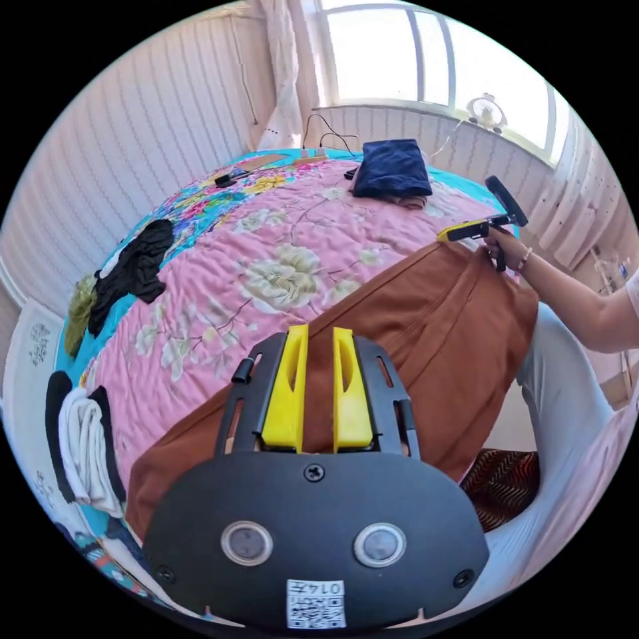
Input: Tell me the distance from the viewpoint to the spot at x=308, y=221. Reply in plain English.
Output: The spot at x=308, y=221 sits about 45.4 cm away.
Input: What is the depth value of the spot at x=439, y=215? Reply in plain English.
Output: It's about 42.9 cm away.
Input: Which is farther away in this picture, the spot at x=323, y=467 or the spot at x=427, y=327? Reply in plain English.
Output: Probably the spot at x=427, y=327.
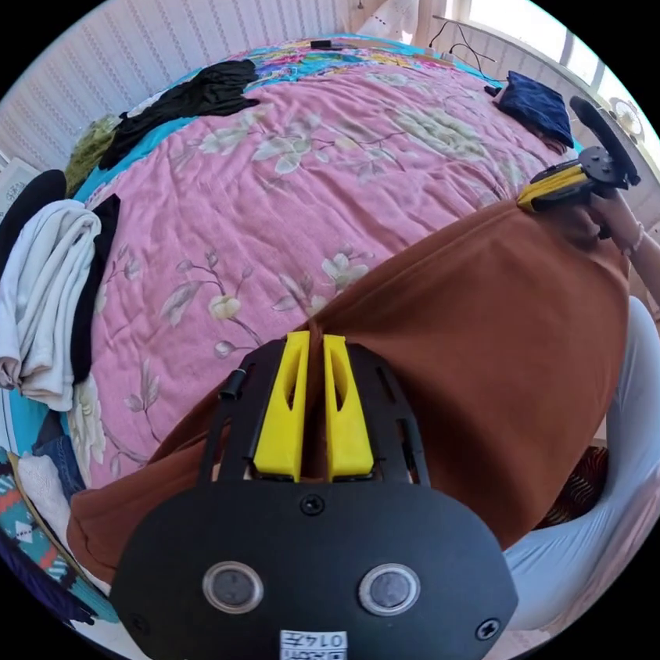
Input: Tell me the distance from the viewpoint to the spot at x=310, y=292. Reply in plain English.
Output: The spot at x=310, y=292 sits about 19.0 cm away.
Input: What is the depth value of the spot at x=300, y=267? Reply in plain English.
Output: It's about 19.7 cm away.
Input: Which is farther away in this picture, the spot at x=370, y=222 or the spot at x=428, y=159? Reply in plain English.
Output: Probably the spot at x=428, y=159.
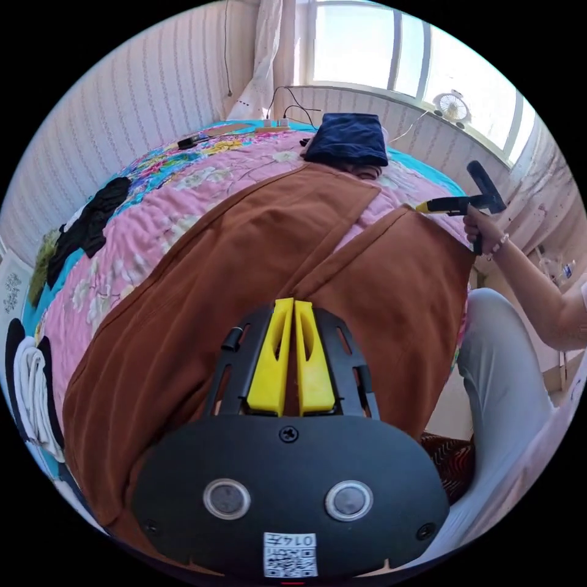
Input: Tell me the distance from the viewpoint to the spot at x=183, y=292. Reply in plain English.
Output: The spot at x=183, y=292 sits about 21.8 cm away.
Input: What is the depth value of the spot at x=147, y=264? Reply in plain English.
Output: It's about 25.1 cm away.
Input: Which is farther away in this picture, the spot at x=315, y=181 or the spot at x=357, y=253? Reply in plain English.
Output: Probably the spot at x=315, y=181.
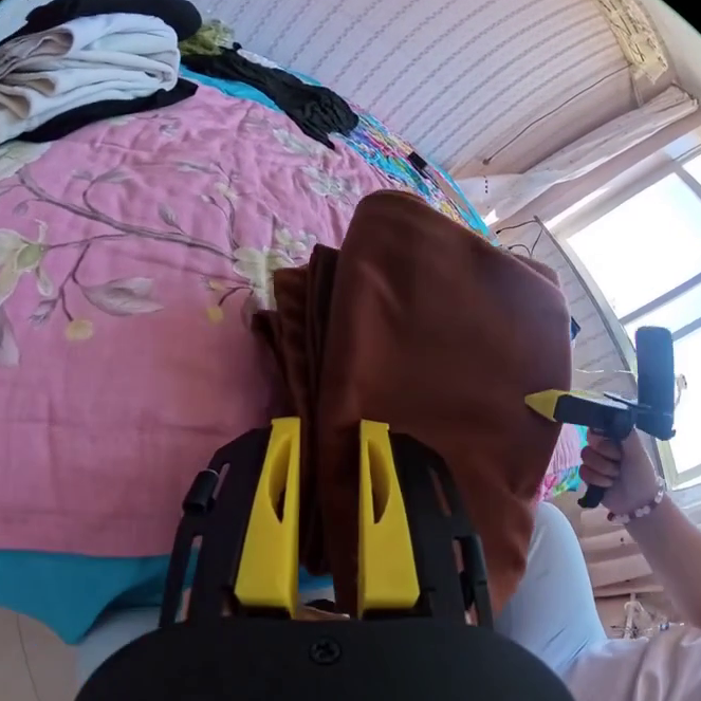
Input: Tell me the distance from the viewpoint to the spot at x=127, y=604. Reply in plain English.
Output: The spot at x=127, y=604 sits about 11.1 cm away.
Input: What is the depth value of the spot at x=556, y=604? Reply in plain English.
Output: It's about 27.9 cm away.
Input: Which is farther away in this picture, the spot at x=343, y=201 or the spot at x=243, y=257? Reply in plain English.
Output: Probably the spot at x=343, y=201.
